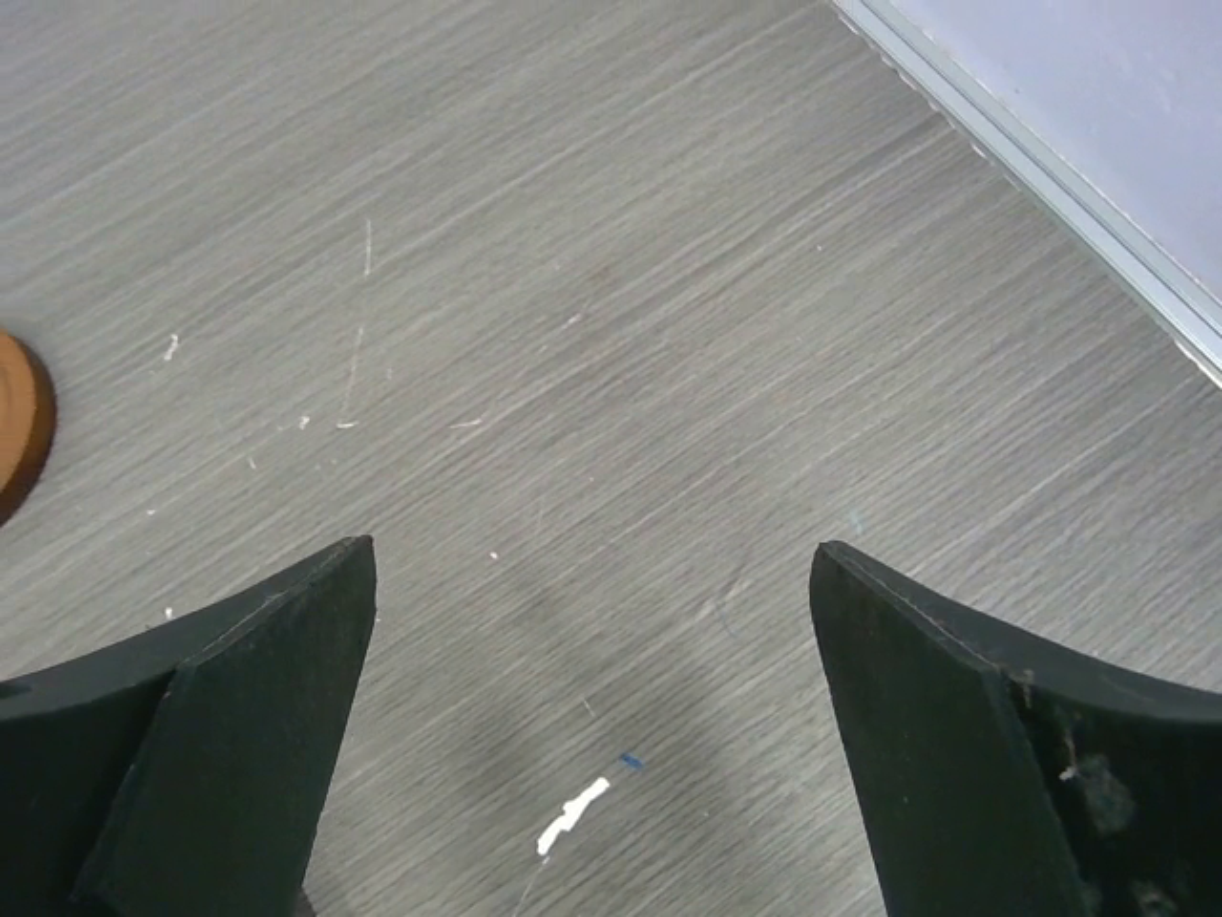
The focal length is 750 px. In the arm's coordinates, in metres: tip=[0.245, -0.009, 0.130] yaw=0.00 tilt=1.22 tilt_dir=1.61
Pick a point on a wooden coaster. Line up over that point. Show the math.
Wooden coaster: pixel (27, 396)
Spot straight below the gripper: (631, 632)
Offset right in the image: about -0.240 m
Offset up in the image: about 0.093 m
Image right, in the arm's axes = (cos(yaw), sin(yaw)) = (cos(0.00), sin(0.00)) = (1.000, 0.000)
Image up, in the arm's axes = (-sin(yaw), cos(yaw)) = (0.000, 1.000)
Move = offset right * image right + offset up * image up = -0.240 * (1.000, 0.000) + 0.093 * (0.000, 1.000) = (-0.240, 0.093) m
New position = tip + move = (0.245, -0.009) + (-0.240, 0.093) = (0.005, 0.084) m
Length of the move = sqrt((-0.240)^2 + 0.093^2) = 0.257 m
Already lined up (within 0.02 m)? 0.257 >= 0.02, so no
